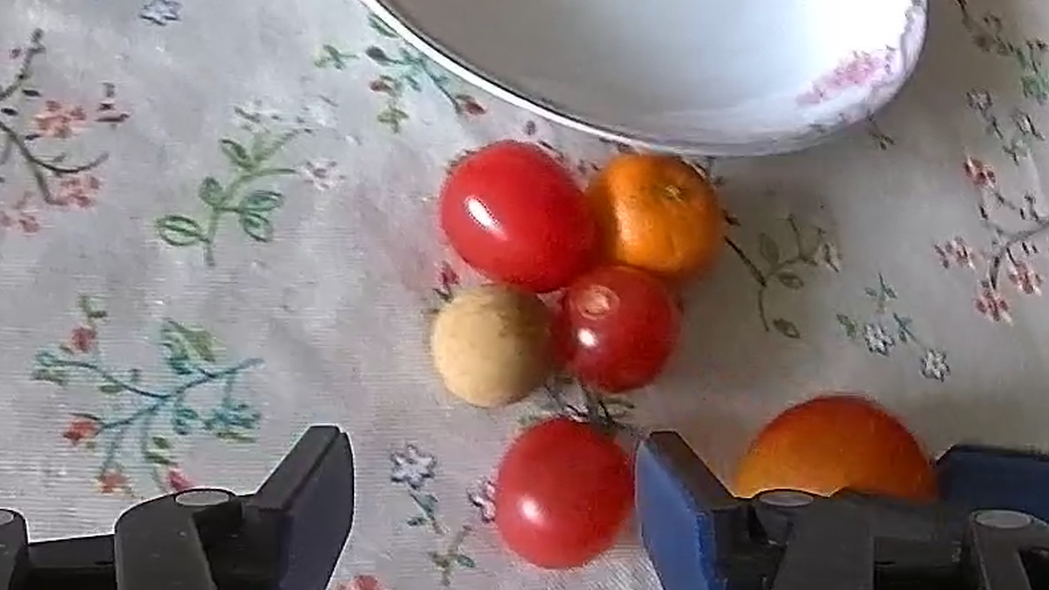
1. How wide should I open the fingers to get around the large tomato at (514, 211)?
around 0.035m
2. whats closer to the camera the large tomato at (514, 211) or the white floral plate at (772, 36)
the large tomato
